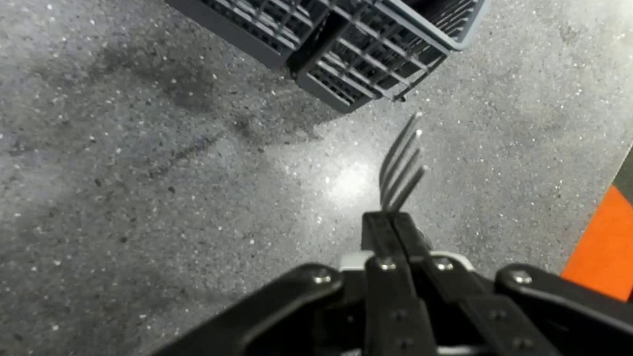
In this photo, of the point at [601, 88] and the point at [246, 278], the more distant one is the point at [601, 88].
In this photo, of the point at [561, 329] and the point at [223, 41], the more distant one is the point at [223, 41].
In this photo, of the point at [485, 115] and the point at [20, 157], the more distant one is the point at [485, 115].
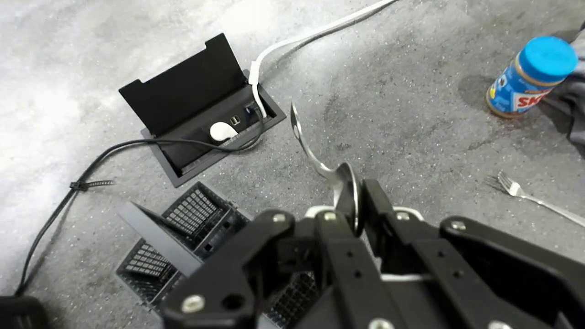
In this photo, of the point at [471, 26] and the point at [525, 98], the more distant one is the point at [471, 26].
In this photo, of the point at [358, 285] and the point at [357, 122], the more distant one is the point at [357, 122].
